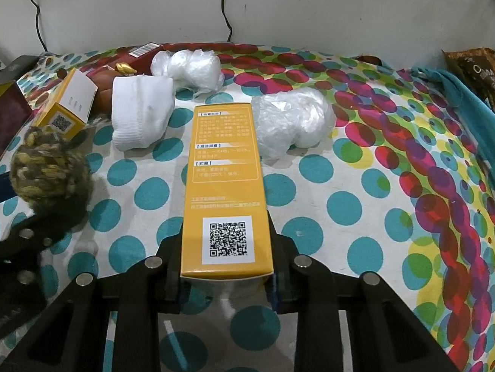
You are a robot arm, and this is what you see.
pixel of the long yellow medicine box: (227,181)
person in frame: False
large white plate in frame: False
